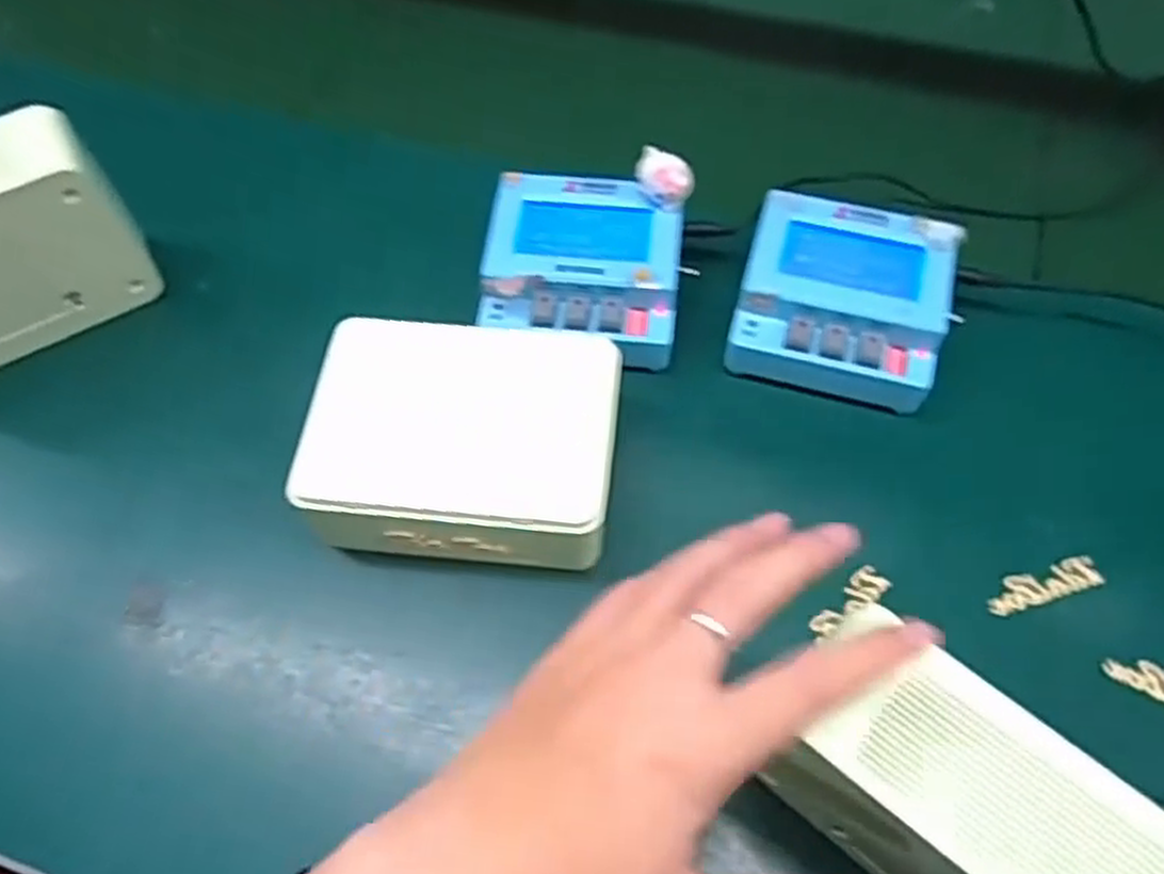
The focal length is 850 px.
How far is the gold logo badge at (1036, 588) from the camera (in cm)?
39.7
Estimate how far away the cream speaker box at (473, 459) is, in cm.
41.4
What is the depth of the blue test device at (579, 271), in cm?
46.7
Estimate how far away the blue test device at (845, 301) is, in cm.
45.5
